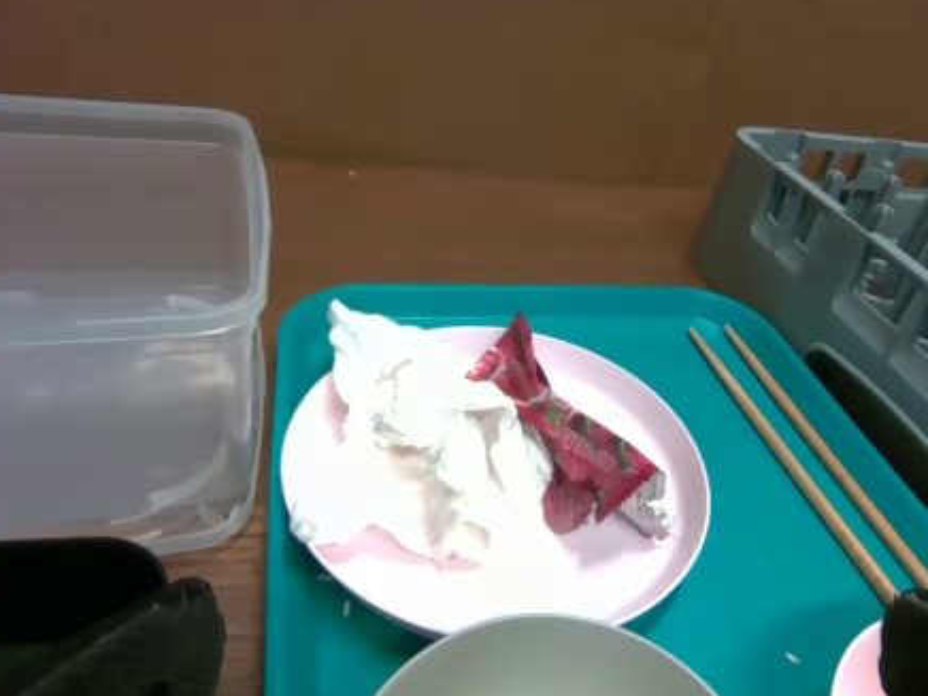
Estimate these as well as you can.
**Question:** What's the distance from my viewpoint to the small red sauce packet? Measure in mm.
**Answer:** ~296 mm

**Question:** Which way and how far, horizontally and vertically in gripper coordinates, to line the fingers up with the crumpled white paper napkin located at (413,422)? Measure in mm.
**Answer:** left by 60 mm and down by 77 mm

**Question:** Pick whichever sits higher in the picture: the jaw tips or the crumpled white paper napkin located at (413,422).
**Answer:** the crumpled white paper napkin located at (413,422)

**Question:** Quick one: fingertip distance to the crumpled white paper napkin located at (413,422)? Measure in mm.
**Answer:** ~210 mm

